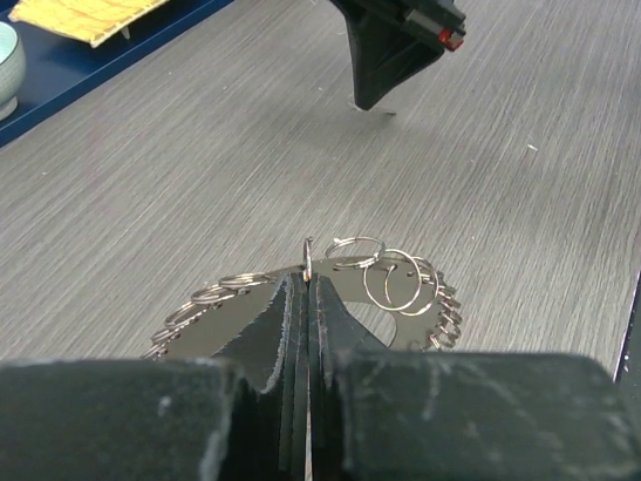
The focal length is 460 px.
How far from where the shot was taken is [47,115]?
415 mm

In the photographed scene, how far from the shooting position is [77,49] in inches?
18.64

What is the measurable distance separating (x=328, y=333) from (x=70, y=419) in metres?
0.07

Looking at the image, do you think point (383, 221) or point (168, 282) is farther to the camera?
point (383, 221)

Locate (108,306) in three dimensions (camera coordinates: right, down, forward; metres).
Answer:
(-0.141, 0.044, 0.306)

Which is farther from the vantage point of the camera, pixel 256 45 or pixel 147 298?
pixel 256 45

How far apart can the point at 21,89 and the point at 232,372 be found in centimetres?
51.7

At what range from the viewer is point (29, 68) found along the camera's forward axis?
1.503 feet

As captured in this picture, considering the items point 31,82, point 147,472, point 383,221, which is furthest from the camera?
point 31,82

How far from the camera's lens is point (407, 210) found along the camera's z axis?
343 millimetres

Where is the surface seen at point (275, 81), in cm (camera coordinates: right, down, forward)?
(-4.3, -15.2, 43.5)

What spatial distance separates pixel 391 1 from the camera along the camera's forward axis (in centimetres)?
27.2

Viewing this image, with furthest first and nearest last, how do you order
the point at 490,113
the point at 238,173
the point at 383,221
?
the point at 490,113 → the point at 238,173 → the point at 383,221

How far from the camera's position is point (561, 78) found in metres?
0.43

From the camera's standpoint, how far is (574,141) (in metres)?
0.38

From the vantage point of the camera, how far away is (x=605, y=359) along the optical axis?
0.27 m

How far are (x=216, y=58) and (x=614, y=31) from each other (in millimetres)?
412

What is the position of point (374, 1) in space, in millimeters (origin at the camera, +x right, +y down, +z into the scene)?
(32, -143, 270)

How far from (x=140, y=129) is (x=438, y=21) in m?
0.27

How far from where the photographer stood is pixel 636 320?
287 millimetres

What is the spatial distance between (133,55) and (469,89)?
0.33 metres

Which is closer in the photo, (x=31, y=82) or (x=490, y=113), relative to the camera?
(x=490, y=113)

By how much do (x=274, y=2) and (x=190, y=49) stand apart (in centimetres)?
12.1
